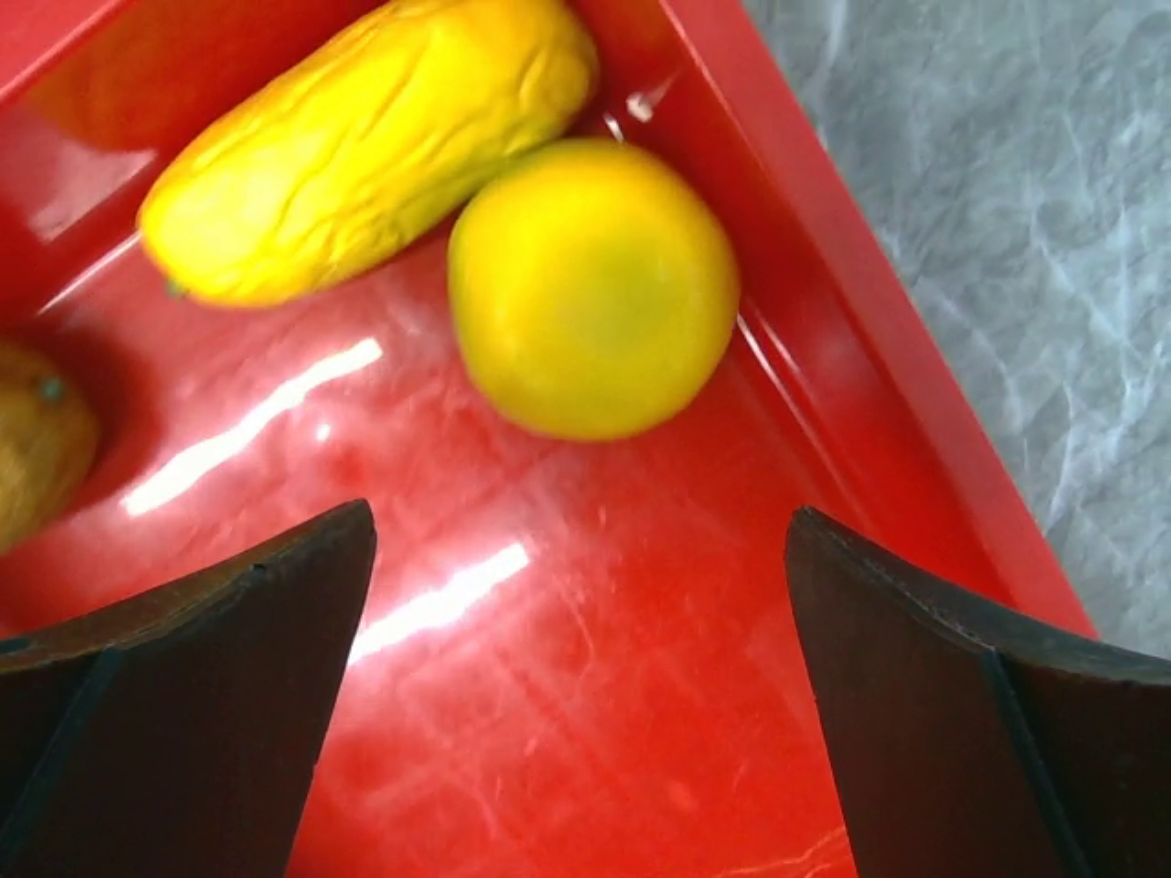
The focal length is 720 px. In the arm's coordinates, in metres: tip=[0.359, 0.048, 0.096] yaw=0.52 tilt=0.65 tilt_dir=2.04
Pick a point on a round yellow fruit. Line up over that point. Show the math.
Round yellow fruit: pixel (591, 288)
Spot straight below the gripper: (575, 435)
Gap right in the image: about 0.005 m
Gap up in the image: about 0.048 m
Image right, in the arm's axes = (cos(yaw), sin(yaw)) = (cos(0.52), sin(0.52)) = (0.868, 0.497)
Image up, in the arm's axes = (-sin(yaw), cos(yaw)) = (-0.497, 0.868)
Move = gap right * image right + gap up * image up = 0.005 * (0.868, 0.497) + 0.048 * (-0.497, 0.868) = (-0.020, 0.044) m
Target = tip + move = (0.359, 0.048) + (-0.020, 0.044) = (0.339, 0.092) m
Length of the move = sqrt((-0.020)^2 + 0.044^2) = 0.048 m
Already lined up (within 0.02 m)? 0.048 >= 0.02, so no
